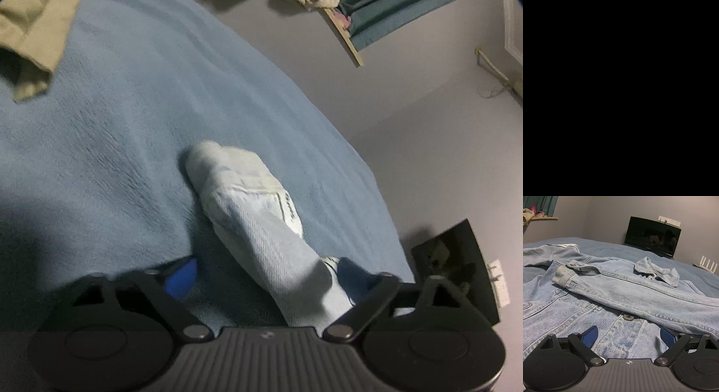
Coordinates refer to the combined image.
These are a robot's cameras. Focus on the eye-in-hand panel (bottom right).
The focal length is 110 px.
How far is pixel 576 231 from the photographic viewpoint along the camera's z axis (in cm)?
198.7

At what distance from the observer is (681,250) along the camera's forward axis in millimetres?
1425

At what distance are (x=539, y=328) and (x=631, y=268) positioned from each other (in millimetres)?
346

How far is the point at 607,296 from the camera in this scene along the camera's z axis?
0.225 m

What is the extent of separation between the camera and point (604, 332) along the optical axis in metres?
0.148

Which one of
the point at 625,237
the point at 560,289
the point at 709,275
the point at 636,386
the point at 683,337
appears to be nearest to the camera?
the point at 636,386

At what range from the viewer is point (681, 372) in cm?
3.9

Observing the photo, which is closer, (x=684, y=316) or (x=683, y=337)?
(x=683, y=337)

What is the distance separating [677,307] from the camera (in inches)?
9.16

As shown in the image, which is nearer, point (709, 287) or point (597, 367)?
point (597, 367)

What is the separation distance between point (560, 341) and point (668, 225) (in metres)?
1.712

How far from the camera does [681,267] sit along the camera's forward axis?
2.089ft

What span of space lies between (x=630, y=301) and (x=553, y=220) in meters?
2.254

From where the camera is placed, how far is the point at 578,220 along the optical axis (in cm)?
188.6

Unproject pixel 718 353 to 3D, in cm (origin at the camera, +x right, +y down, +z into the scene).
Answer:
(6.2, 3.7, 4.4)

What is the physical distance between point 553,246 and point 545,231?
183.5 cm

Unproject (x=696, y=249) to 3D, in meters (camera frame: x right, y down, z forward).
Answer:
(1.111, -0.689, 1.317)

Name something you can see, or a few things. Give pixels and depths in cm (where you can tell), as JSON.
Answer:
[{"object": "dark monitor", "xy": [652, 236], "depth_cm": 142.9}, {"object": "wall shelf", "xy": [544, 218]}, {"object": "pale blue denim jacket", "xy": [613, 292], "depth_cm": 23.9}, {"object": "white router", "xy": [707, 265], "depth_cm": 130.8}]
